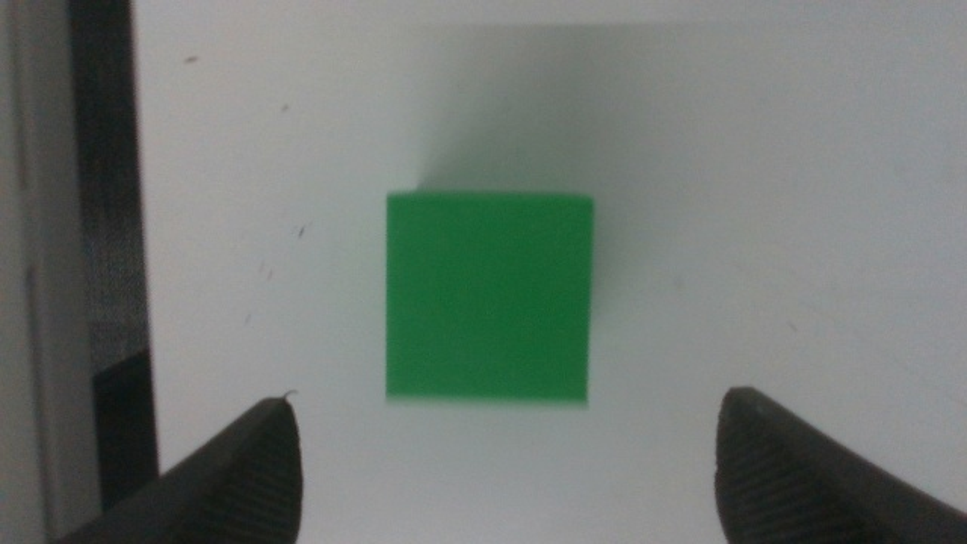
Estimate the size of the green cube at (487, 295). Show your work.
Actual size ≈ 4.8 cm
Opposite edges: (485, 397), (490, 192)
Size in the image = √((490 − 485)² + (397 − 192)²) = 205 px
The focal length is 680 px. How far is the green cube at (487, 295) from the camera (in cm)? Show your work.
Distance from the camera = focal length × actual size / size in the image = 680 × 4.8 / 205 = 15.9 cm
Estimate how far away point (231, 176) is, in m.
0.208
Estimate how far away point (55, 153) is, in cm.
22.6
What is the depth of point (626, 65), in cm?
20.3
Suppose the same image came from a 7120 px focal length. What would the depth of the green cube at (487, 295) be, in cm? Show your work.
Distance from the camera = focal length × actual size / size in the image = 7120 × 4.8 / 205 = 166.7 cm
